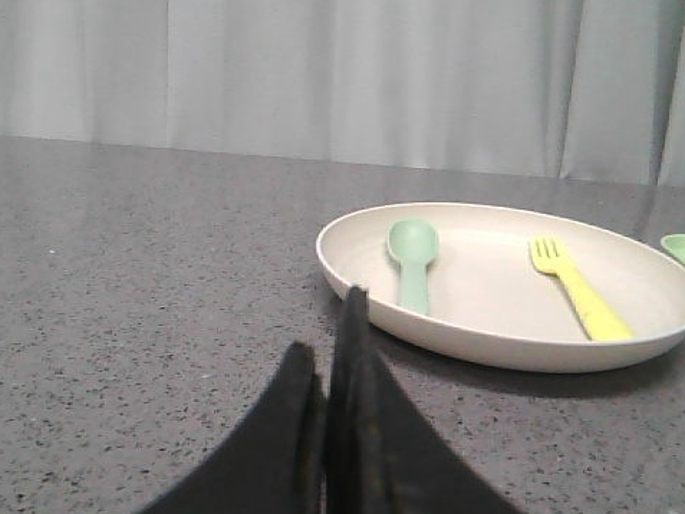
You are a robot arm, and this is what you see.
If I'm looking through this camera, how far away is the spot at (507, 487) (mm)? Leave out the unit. 272
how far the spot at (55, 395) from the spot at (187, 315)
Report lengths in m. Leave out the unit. 0.096
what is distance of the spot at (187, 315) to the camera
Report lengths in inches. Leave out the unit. 15.4
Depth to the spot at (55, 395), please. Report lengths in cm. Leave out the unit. 30.8
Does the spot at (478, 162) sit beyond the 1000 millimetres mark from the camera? no
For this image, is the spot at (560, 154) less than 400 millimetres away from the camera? no
